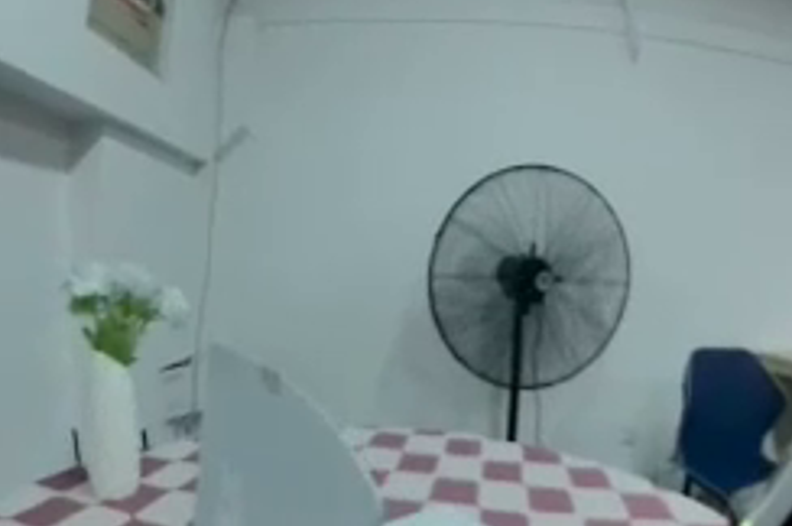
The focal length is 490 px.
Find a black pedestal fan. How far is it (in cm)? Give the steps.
Location: (527, 254)
Edge pixels: (452, 350), (605, 204)
Span in the image = sqrt((605 - 452)^2 + (350 - 204)^2) = 211 px
True span: about 71.5 cm
Distance = focal length * true span / span in the image = 490 * 71.5 / 211 = 166.0 cm
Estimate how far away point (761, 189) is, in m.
1.78
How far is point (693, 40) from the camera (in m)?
1.76
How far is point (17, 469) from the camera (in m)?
1.07
